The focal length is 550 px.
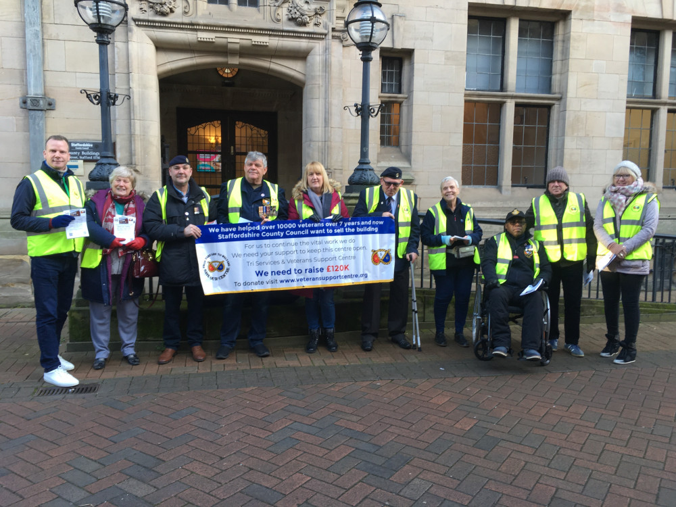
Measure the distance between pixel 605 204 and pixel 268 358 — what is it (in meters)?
3.88

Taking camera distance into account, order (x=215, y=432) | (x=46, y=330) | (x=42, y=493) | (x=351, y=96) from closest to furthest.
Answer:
(x=42, y=493), (x=215, y=432), (x=46, y=330), (x=351, y=96)

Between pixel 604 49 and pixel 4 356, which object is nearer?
pixel 4 356

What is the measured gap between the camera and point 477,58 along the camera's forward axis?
10.3m

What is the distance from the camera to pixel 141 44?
327 inches

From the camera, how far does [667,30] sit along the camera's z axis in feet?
35.4

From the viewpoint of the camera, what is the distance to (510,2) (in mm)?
9773

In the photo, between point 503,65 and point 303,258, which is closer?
point 303,258

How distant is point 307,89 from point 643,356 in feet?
20.6

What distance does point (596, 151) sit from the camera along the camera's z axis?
405 inches

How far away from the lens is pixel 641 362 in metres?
5.73

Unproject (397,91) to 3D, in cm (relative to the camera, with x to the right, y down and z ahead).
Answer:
(106, -291, 981)

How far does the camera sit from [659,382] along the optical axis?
16.8 feet

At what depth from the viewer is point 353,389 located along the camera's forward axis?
15.9 feet

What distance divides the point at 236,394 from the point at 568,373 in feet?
10.5

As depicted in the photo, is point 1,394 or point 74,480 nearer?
point 74,480

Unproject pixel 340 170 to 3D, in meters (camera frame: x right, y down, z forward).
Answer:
(0.04, -1.41, 9.28)

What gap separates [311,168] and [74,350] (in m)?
3.14

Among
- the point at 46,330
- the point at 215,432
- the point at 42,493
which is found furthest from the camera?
the point at 46,330

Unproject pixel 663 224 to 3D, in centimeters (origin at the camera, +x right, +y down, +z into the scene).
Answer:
(646, -58, 1083)

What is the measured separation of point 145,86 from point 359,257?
192 inches

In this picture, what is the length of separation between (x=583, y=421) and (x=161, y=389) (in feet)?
11.4

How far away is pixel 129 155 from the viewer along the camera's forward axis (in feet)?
27.9
